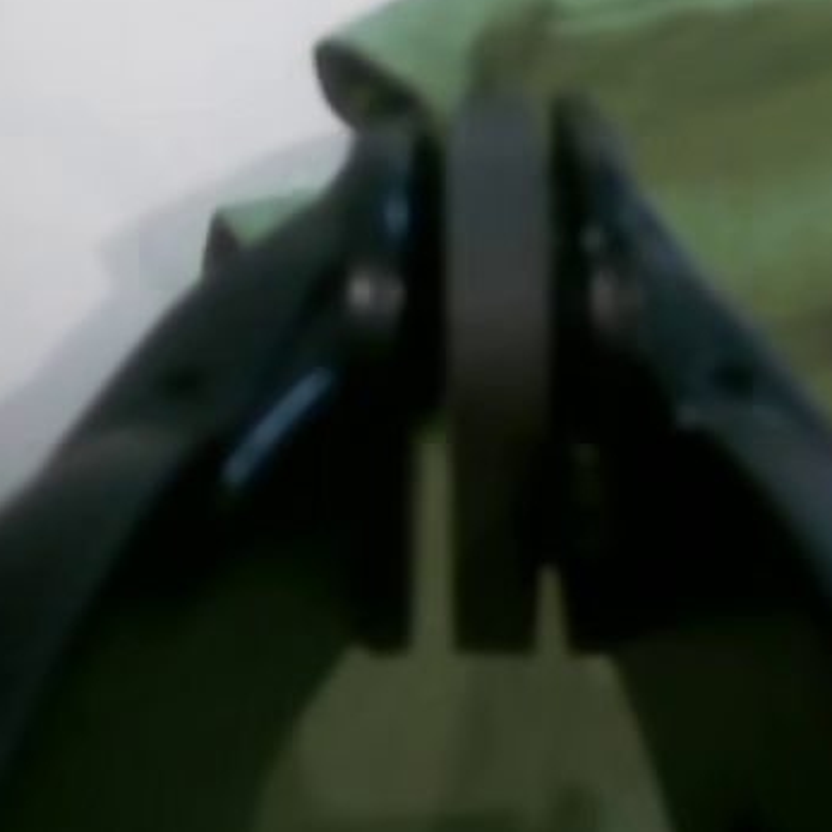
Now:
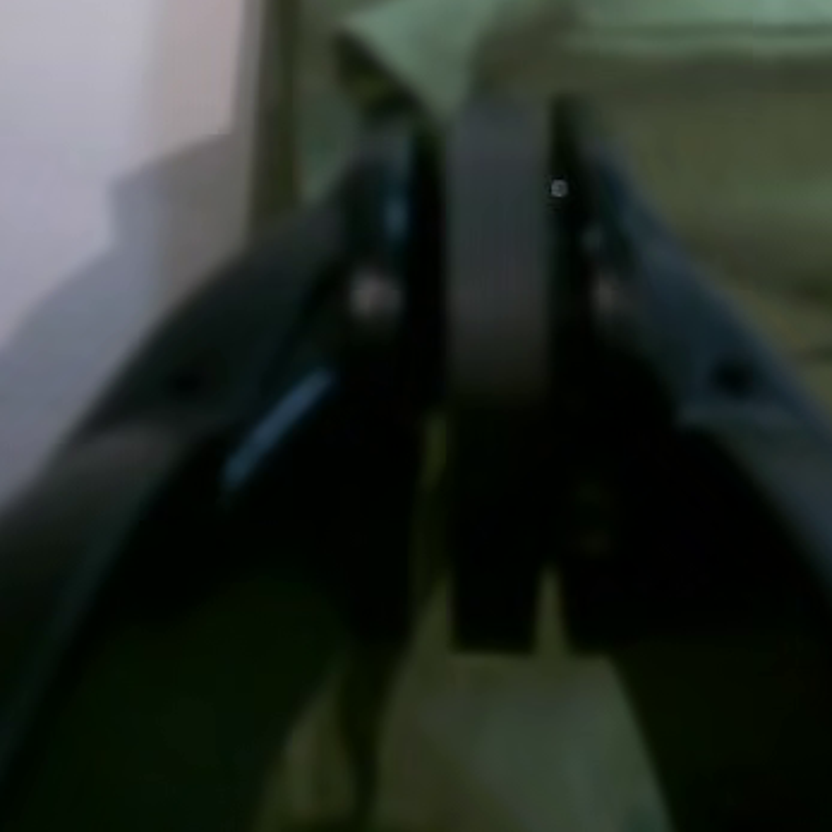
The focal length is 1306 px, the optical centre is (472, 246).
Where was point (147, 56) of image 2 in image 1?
hidden
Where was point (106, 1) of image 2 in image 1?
hidden
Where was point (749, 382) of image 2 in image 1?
on the gripper
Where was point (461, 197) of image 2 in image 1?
on the gripper
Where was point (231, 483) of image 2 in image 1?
on the gripper
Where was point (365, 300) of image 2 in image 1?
on the gripper
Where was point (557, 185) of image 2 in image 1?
on the gripper
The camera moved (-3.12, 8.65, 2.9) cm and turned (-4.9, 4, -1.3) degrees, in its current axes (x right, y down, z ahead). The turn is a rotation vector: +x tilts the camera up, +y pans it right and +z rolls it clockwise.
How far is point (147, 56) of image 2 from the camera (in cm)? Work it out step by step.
Match in image 1: hidden, so can't triangulate
Estimated depth ≈ 16.9 cm
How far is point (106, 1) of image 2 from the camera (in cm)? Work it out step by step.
Match in image 1: hidden, so can't triangulate
Estimated depth ≈ 16.8 cm
